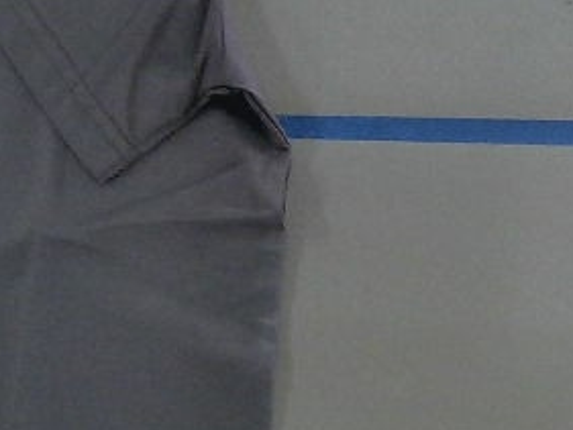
Input: If you stretched a string from the surface at column 313, row 225 straight to the surface at column 504, row 68, how long would it be? Answer in a sentence.
Output: They're about 10.0 centimeters apart.
Input: how far away is the surface at column 504, row 68 from the camera in this shot
Answer in a sentence.
Output: It's 36.9 centimeters away.
Input: Would you say the surface at column 431, row 94 lies more than 20 centimeters from where the camera is?
Output: yes
